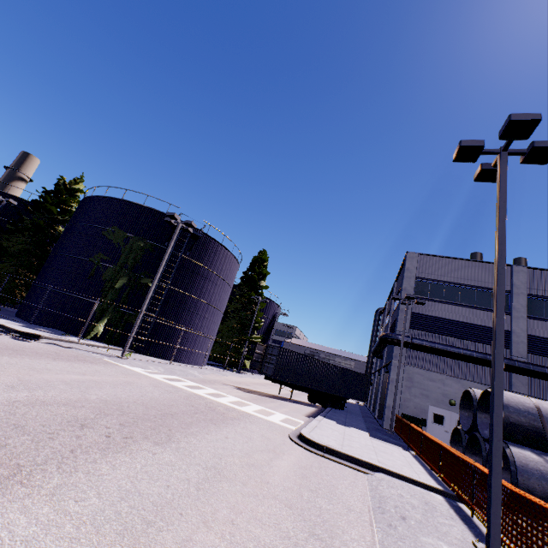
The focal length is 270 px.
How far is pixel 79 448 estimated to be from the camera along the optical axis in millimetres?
4984

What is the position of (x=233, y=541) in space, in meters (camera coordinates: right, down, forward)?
(-0.55, 3.64, 3.72)

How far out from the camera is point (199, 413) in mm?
9945

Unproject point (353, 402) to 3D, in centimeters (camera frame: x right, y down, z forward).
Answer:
(1196, 1946, 4138)

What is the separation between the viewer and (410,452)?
14.0m

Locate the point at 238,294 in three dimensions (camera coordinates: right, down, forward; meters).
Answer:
(-5.26, 2.98, 40.56)

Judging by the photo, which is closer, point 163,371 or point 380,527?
point 380,527

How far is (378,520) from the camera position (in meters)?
5.58

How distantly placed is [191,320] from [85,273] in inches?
376

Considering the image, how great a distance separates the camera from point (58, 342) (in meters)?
16.2

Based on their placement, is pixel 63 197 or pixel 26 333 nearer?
pixel 26 333

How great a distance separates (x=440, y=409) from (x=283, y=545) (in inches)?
854

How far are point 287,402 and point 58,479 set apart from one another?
18741mm

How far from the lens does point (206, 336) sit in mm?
28344

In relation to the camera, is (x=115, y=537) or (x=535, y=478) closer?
(x=115, y=537)

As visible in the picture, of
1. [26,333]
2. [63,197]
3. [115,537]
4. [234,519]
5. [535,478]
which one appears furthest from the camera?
[63,197]

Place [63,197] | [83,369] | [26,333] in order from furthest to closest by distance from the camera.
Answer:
[63,197] > [26,333] > [83,369]

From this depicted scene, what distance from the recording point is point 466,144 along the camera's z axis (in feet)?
27.0

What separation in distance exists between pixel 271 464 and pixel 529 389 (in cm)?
2258

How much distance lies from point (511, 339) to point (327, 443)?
19647 millimetres

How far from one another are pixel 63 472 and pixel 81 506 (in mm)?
921

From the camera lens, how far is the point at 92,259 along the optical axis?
23.0 m

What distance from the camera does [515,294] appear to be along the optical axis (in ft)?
71.8
